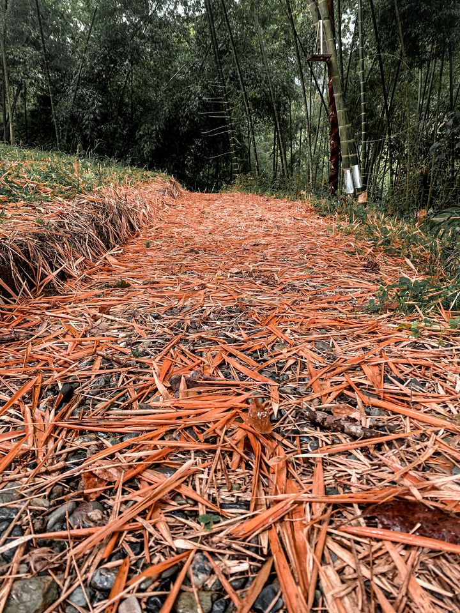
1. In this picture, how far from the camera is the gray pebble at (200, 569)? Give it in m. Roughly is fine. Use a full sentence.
The gray pebble at (200, 569) has a depth from the camera of 0.35m.
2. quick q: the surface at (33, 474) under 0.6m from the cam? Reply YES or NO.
YES.
